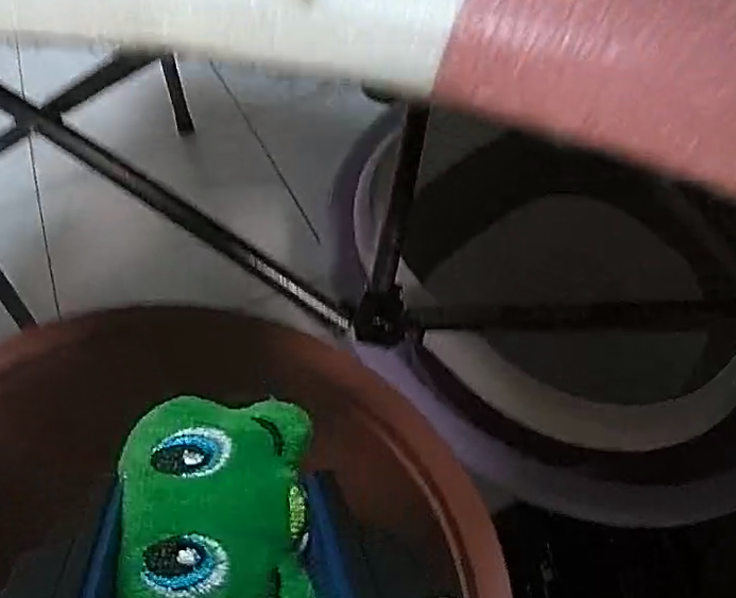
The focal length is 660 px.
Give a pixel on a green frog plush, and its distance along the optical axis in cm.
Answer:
(216, 536), 10.0 cm

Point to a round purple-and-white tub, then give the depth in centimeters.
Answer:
(587, 398), 37.4 centimeters

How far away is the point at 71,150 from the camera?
31.2 cm

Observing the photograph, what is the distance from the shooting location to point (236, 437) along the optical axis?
11.3cm

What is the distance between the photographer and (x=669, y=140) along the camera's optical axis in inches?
3.59

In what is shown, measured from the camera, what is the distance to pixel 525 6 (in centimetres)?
10.1

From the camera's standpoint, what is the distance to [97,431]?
283 mm

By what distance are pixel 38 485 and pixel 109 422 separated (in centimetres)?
5.4

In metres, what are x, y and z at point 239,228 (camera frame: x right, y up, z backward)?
(-0.147, 0.082, -0.743)

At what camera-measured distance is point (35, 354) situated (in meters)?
0.24

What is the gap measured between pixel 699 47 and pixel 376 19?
56 mm

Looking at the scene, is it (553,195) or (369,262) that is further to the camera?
(553,195)

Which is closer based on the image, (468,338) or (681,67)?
(681,67)

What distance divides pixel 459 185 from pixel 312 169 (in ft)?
0.95

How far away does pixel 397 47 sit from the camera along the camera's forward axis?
101mm

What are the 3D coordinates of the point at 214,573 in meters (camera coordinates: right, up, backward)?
(-0.023, -0.044, -0.096)

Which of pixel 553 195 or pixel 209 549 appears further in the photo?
pixel 553 195

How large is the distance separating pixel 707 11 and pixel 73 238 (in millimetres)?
762

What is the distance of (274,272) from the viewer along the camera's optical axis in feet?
1.10
